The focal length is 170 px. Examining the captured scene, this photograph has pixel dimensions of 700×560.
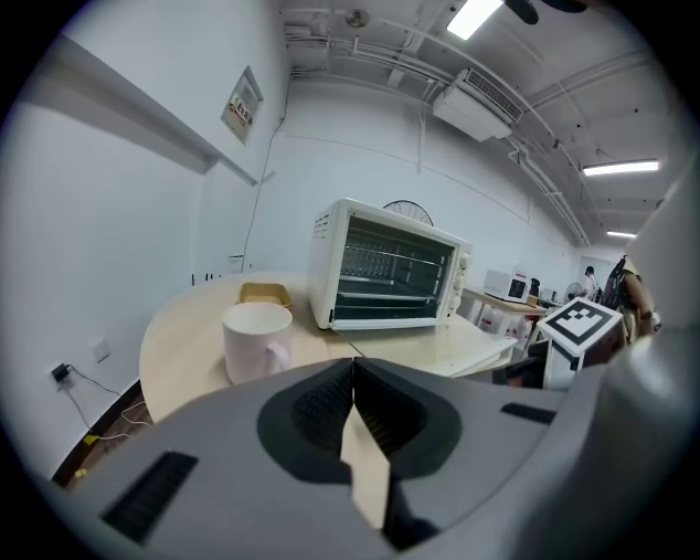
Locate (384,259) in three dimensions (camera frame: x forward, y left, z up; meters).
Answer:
(0.611, -0.130, 0.079)

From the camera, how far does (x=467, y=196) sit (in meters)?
1.863

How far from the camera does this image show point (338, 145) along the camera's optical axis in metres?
1.571

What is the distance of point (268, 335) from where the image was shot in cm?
15.0

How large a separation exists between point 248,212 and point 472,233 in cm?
278.3

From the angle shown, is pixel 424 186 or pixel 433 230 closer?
pixel 433 230

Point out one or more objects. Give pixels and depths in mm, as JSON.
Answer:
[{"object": "small tan tray", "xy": [266, 292], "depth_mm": 432}, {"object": "white mug", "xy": [254, 339], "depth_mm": 144}, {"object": "oven", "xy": [389, 277], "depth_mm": 628}]

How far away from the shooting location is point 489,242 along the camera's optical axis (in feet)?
6.678

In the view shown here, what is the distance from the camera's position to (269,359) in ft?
0.498

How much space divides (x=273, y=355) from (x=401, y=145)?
93.78 inches

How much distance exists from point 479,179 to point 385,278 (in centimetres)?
258.0

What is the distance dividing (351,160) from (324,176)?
36.4 cm

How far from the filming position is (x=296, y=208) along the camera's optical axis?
5.421 feet

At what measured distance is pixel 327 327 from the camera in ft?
1.057

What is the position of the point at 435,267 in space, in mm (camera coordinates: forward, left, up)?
(466, -256, 36)

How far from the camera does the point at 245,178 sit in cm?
127.9

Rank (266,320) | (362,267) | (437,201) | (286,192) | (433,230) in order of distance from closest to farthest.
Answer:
(266,320) → (433,230) → (362,267) → (286,192) → (437,201)

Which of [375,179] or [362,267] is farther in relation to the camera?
[375,179]
